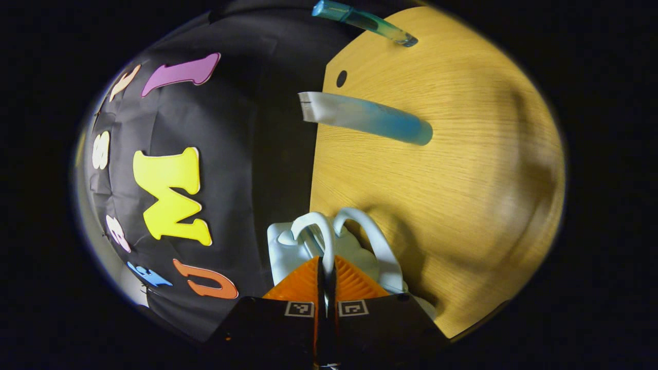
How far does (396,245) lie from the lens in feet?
0.669

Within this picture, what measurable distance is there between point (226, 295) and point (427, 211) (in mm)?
848

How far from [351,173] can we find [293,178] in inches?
8.76

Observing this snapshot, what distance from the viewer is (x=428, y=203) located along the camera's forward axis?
0.164m

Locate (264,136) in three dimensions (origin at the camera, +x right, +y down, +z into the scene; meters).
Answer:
(-0.175, -0.162, 0.413)

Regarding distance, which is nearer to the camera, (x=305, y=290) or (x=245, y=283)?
(x=305, y=290)

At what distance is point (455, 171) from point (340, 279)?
6.18 inches

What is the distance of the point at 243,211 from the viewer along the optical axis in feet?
1.436

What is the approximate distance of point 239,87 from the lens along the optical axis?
338 millimetres

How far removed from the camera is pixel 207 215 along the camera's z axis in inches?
15.69

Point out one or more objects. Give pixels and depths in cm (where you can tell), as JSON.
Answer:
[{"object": "blue-and-white tube", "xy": [364, 118]}, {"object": "teal tube", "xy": [364, 21]}, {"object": "bench", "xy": [462, 179], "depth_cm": 12.4}, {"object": "small white suitcase", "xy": [288, 246], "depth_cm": 19.3}]

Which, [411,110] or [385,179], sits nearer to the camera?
[411,110]

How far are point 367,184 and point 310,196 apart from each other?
27.8cm

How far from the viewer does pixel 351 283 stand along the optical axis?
92mm

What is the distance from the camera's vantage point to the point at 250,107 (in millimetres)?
372

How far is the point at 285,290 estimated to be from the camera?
0.081 metres

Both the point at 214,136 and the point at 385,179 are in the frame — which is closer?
the point at 385,179

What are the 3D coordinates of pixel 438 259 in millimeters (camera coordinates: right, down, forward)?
(127, 93, 140)
